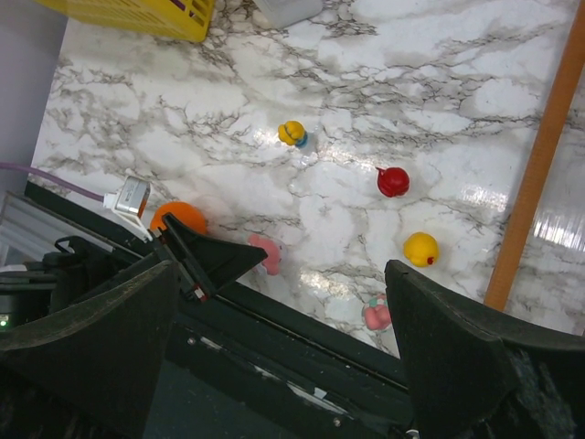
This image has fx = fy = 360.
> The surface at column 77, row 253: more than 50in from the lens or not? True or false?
false
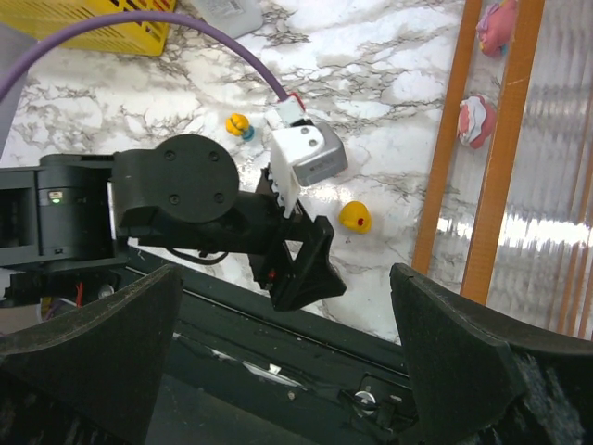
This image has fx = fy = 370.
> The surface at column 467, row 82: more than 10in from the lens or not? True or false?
true
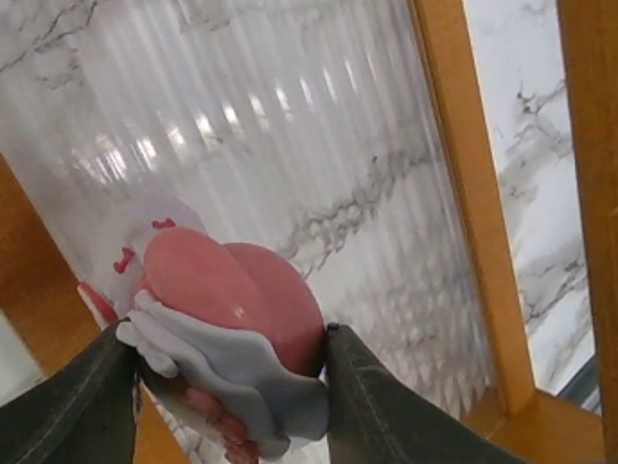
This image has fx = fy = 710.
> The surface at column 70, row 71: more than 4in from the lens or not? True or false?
true
